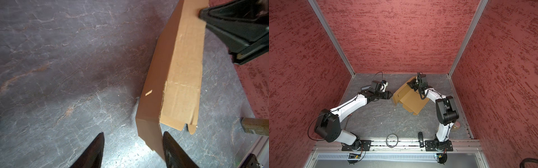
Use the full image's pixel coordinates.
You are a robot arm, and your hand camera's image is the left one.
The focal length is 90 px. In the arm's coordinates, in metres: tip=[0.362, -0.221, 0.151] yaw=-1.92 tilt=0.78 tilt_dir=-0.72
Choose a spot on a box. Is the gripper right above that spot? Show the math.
Box: pixel (181, 72)
Where the gripper would land: (111, 121)
Error right in the picture ≈ 0.063 m
Error up in the picture ≈ 0.068 m
Picture right, in the arm's axes = (cos(yaw), sin(yaw)) = (cos(-1.92), sin(-1.92)) = (-0.342, -0.940)
Picture up, in the arm's axes = (-sin(yaw), cos(yaw)) = (0.940, -0.342)
Move = error right × picture right + error up × picture up = 0.063 × (-0.342, -0.940) + 0.068 × (0.940, -0.342) = (0.042, -0.082) m
New position = tip + move = (0.362, -0.221) + (0.042, -0.082) = (0.404, -0.303) m
Distance to move = √(0.042² + (-0.082)²) = 0.092 m
Lined up (within 0.02 m)? 0.092 ≥ 0.02, so no
